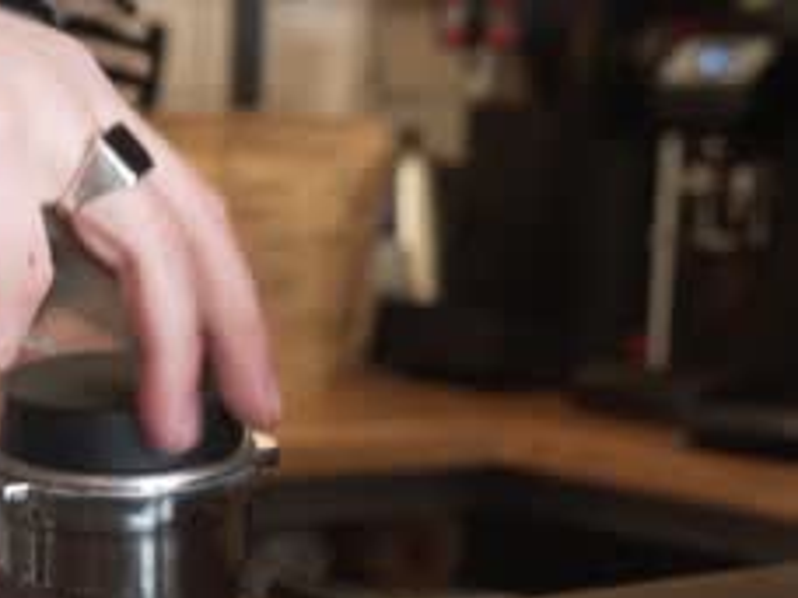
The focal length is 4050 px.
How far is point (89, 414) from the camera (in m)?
0.897
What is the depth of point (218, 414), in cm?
91.1
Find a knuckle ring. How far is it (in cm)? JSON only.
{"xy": [106, 169], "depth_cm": 89.6}
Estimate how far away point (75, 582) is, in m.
0.907
